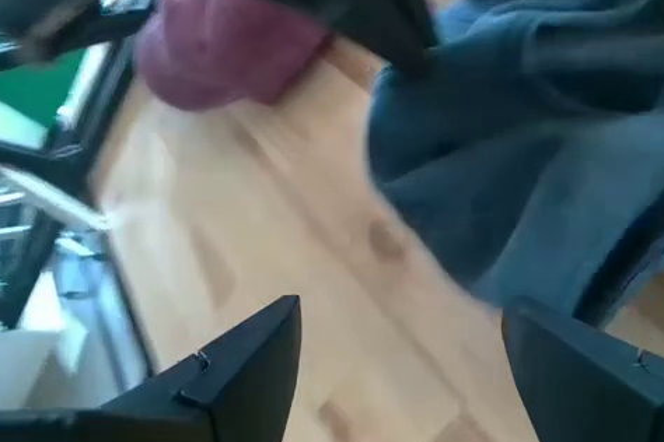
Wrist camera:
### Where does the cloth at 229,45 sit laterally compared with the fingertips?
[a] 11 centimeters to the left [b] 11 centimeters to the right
[a]

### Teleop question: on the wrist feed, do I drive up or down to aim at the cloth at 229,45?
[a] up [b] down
[a]

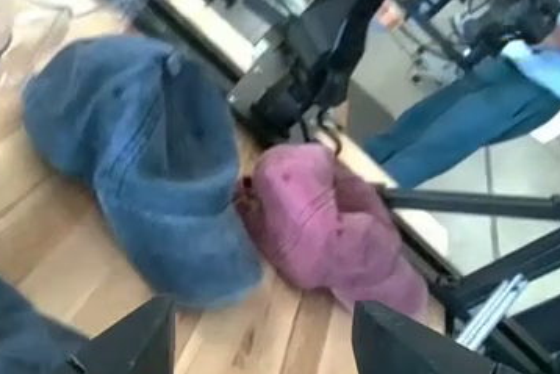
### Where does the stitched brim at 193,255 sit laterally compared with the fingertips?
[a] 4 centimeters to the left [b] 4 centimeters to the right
[a]

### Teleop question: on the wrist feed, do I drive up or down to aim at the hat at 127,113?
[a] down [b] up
[b]

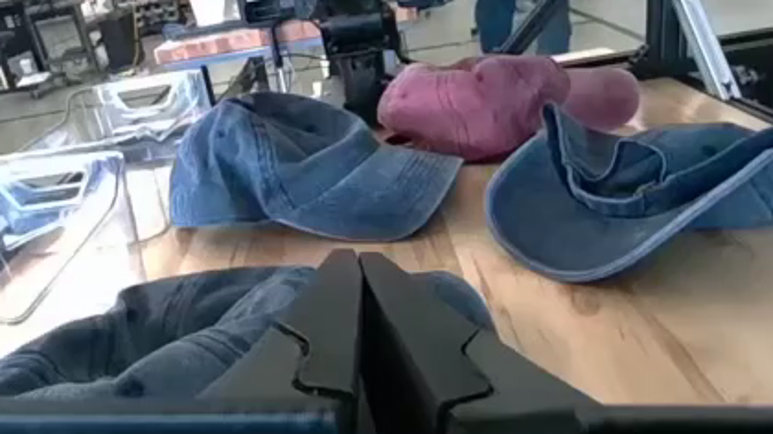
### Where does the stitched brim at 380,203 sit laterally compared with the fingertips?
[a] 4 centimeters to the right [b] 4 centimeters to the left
[a]

